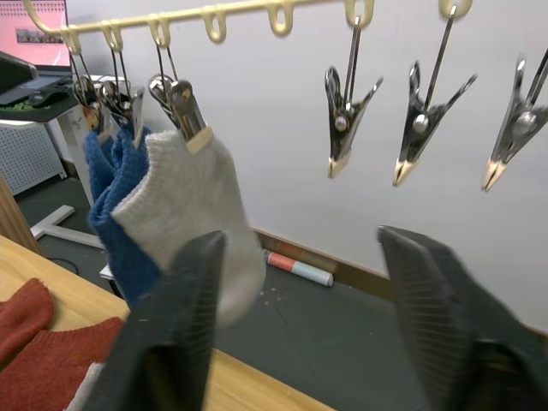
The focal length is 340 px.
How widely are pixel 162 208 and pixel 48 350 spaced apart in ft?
0.591

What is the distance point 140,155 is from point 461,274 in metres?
0.215

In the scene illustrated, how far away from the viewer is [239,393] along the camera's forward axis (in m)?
0.266

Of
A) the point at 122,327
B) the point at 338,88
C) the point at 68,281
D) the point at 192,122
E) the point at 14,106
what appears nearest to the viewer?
the point at 122,327

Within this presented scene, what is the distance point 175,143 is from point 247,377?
0.197m

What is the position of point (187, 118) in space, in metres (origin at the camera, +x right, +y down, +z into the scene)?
(-0.054, -0.053, 0.210)

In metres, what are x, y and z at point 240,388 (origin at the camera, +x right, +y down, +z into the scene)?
(-0.027, 0.150, 0.269)

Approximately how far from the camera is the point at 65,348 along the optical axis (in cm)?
28.7

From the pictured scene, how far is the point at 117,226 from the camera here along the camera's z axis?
9.18 inches

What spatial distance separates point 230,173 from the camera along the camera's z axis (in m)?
0.267

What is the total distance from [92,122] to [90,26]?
54 millimetres

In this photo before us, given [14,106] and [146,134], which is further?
[14,106]

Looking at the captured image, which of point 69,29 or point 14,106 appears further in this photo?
point 14,106

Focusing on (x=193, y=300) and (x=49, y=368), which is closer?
(x=193, y=300)

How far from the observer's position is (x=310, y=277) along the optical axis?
123.5cm

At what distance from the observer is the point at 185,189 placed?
9.31 inches

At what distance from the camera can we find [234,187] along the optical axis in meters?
0.275

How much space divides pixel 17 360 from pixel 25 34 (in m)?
1.285

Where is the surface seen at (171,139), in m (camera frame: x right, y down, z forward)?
(-0.065, -0.040, 0.213)

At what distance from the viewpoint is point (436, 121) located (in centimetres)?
16.0

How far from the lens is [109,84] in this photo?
0.662 ft

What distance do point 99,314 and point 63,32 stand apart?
0.250m

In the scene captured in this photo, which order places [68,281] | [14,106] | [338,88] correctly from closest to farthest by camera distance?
[338,88], [68,281], [14,106]
